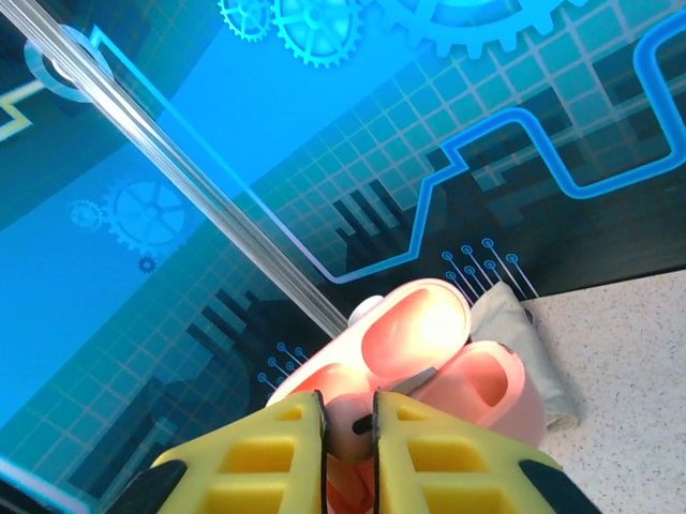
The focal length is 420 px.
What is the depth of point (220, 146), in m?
0.738
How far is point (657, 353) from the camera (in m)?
0.468
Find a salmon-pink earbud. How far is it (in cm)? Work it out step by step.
Pixel: (351, 444)
Edges: (348, 395), (350, 463)
Apparent size = √((350 - 348)² + (463 - 395)²) = 68 px
Physical size ≈ 1.3 cm
Distance = focal length · physical size / apparent size = 420 · 1.3 / 68 = 8.0 cm
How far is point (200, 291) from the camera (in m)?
0.772
